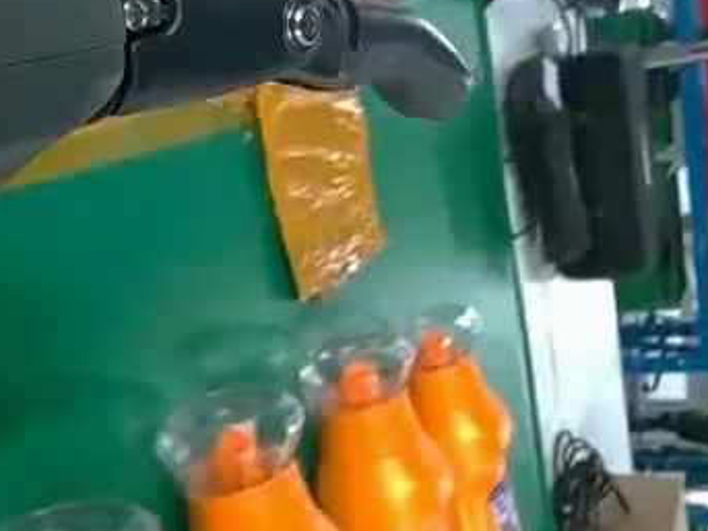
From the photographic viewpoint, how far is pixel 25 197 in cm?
30.9

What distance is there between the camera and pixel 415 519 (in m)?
0.443

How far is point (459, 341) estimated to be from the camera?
1.869 feet

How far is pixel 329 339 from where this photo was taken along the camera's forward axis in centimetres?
51.3

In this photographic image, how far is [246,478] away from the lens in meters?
0.338

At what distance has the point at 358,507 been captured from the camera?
1.425 feet
